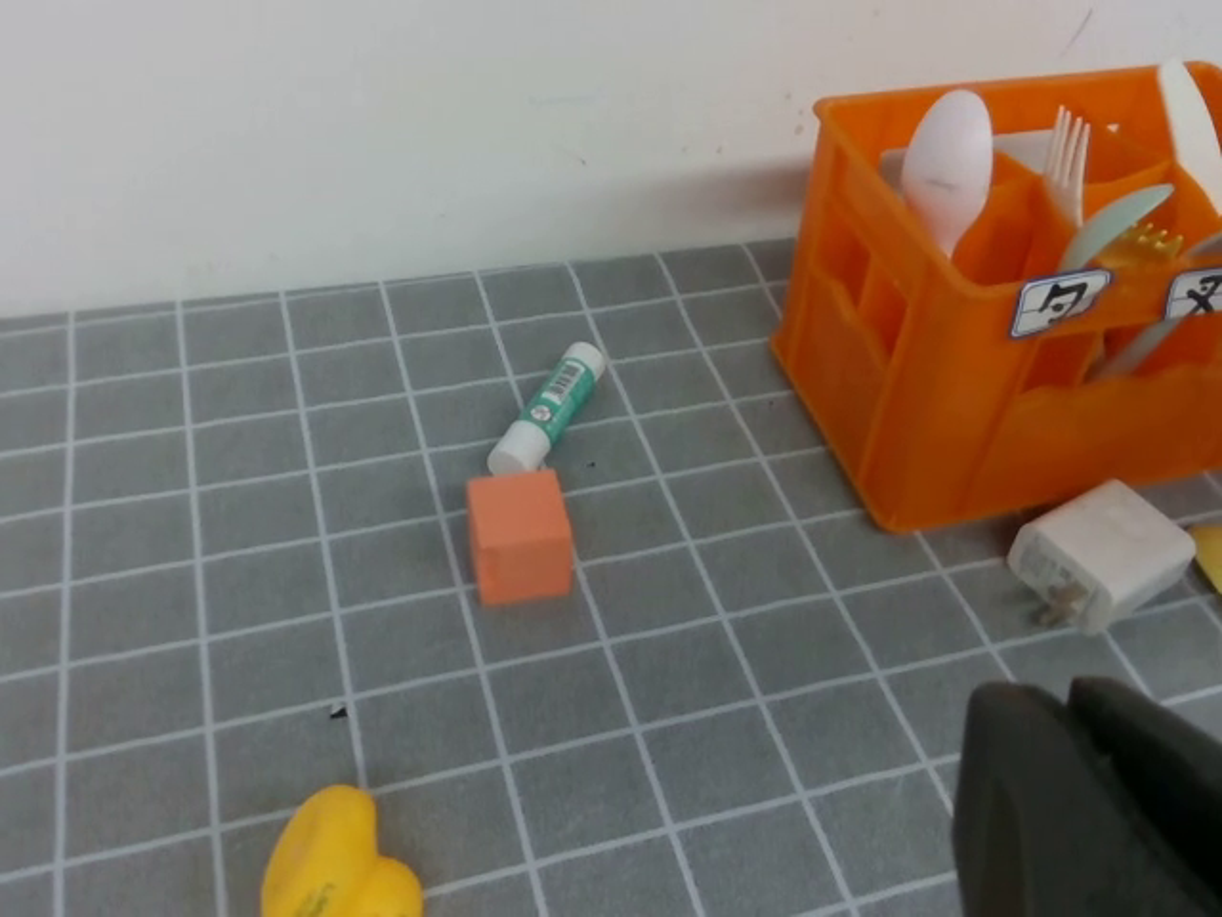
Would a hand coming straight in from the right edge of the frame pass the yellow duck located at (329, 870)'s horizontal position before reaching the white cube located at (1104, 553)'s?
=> No
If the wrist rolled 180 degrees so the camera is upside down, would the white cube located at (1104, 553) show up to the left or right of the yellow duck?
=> Left
